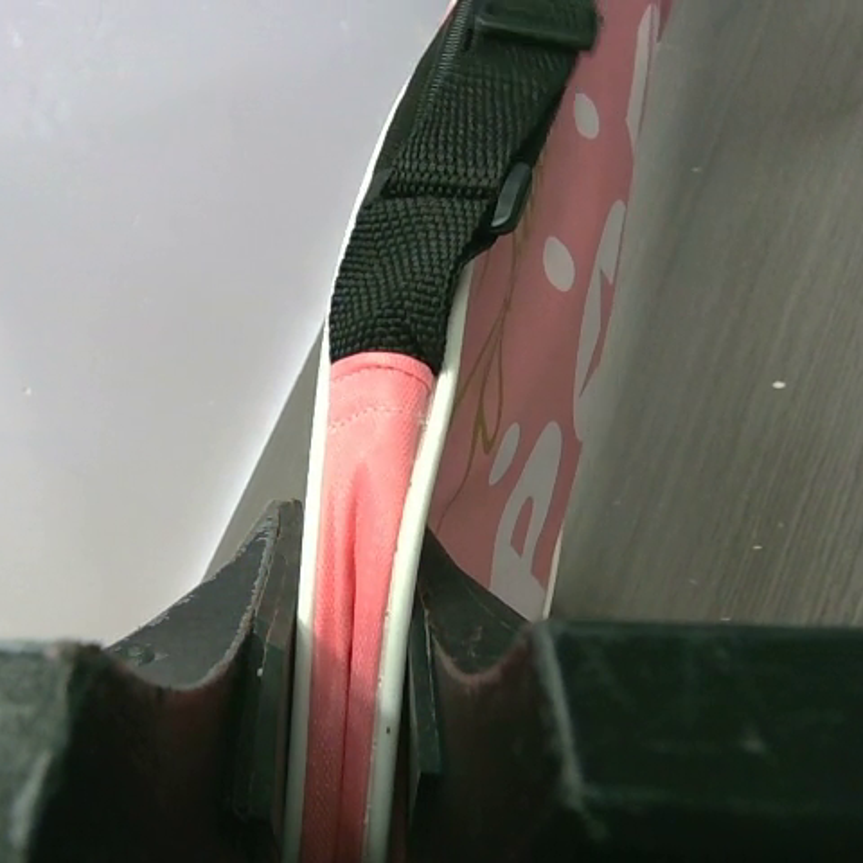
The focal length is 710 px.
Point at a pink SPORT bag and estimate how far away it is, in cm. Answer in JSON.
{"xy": [441, 313], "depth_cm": 9.7}
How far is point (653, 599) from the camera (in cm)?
33.3
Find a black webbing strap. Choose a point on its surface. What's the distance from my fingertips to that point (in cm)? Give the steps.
Where the fingertips would meet: at (345, 522), depth ≈ 14.9 cm
Black webbing strap: at (453, 180), depth ≈ 10.1 cm
Ahead = object depth − fingertip depth = 10.1 − 14.9 = -4.8 cm
Right of the fingertips ≈ 1.7 cm
Down from the fingertips ≈ -5.5 cm
Total distance = √(ahead² + right² + down²) = √((-4.8)² + 1.7² + (-5.5)²) = 7.5 cm
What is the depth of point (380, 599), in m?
0.088
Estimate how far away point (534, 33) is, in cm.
10.6
